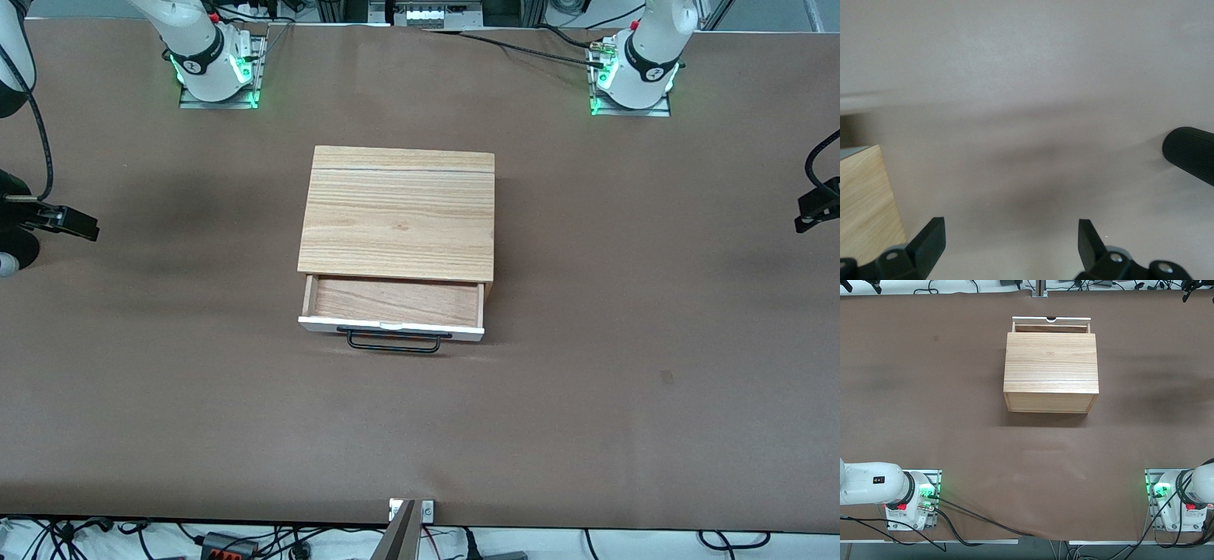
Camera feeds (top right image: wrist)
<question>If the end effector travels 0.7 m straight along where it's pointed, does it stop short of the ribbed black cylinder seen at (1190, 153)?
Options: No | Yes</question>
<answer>No</answer>
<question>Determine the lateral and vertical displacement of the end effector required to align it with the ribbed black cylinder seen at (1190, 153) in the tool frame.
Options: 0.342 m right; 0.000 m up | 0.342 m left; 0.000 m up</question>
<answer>0.342 m right; 0.000 m up</answer>
